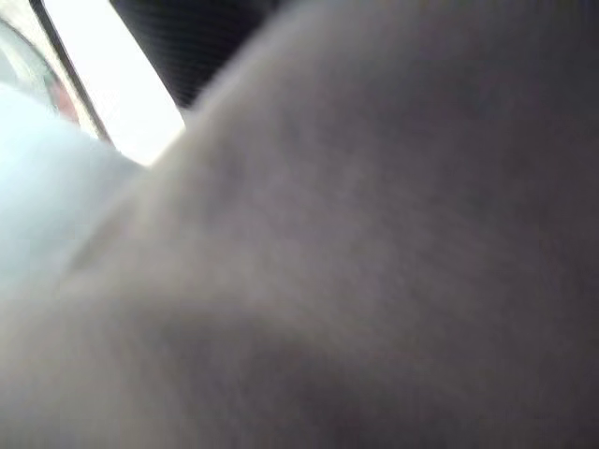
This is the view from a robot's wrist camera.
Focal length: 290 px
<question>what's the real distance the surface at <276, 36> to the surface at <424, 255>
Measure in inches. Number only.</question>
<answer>2.2</answer>
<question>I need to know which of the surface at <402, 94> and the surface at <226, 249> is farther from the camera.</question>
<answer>surface at <226, 249></answer>
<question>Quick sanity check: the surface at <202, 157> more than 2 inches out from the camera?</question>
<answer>yes</answer>
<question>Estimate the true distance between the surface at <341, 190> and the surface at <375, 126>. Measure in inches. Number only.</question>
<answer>0.7</answer>
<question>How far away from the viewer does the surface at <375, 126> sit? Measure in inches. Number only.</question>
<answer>1.7</answer>
